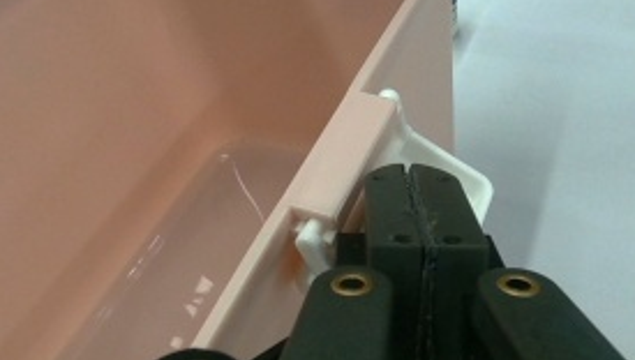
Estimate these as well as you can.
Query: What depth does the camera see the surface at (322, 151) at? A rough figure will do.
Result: The camera is 4 inches from the surface at (322, 151).
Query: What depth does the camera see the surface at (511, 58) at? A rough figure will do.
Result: The camera is 12 inches from the surface at (511, 58).
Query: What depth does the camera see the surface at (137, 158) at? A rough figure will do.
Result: The camera is 10 inches from the surface at (137, 158).
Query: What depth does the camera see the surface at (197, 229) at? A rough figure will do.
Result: The camera is 10 inches from the surface at (197, 229).
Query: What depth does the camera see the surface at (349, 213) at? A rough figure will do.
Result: The camera is 4 inches from the surface at (349, 213).
